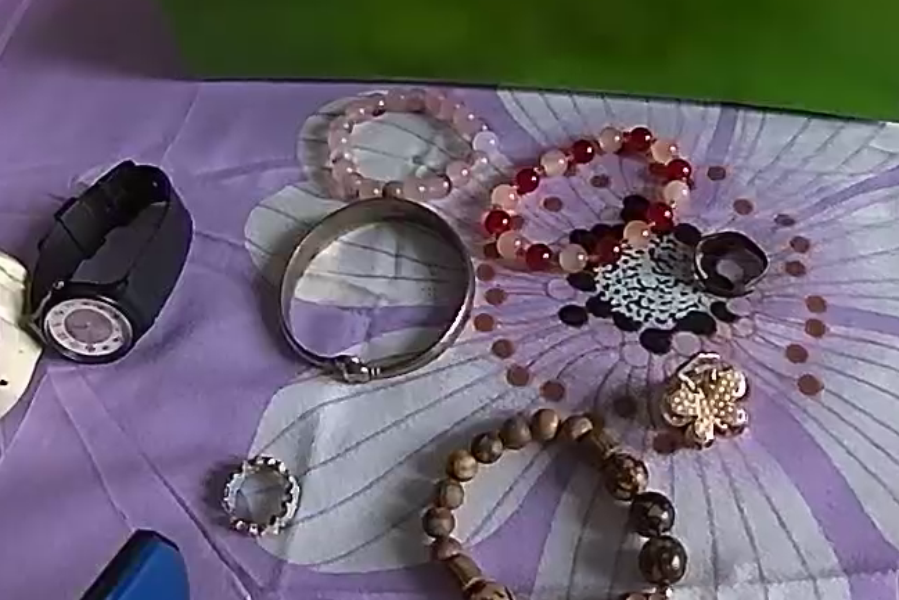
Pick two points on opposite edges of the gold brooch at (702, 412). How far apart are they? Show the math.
Physical size ≈ 2.4 cm
Edge pixels: (701, 447), (705, 354)
Apparent size = √((705 − 701)² + (447 − 354)²) = 93 px
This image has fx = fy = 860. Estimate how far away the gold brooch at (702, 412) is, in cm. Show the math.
Depth = focal length × physical size ÷ apparent size = 860 × 2.4 ÷ 93 = 22.2 cm
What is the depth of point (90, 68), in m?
0.341
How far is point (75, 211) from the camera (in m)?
0.264
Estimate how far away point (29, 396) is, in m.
0.242
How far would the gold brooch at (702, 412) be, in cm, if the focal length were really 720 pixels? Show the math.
Depth = focal length × physical size ÷ apparent size = 720 × 2.4 ÷ 93 = 18.6 cm
